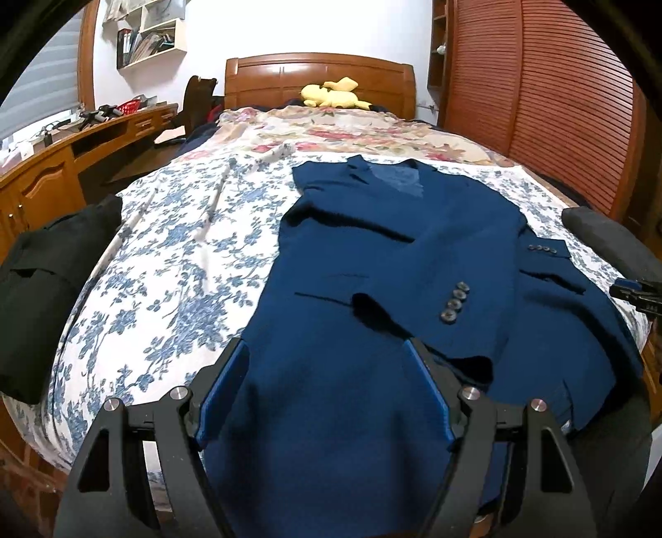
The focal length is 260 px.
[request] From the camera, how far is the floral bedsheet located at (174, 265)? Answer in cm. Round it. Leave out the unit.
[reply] 26
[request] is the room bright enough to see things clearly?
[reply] yes, the room is well lit and things are easy to make out.
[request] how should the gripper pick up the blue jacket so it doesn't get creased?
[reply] lift it gently by the shoulders
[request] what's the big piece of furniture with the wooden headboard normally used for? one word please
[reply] sleeping
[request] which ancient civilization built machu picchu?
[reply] the inca
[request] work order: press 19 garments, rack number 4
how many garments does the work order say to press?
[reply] the work order says to press 19 garments.
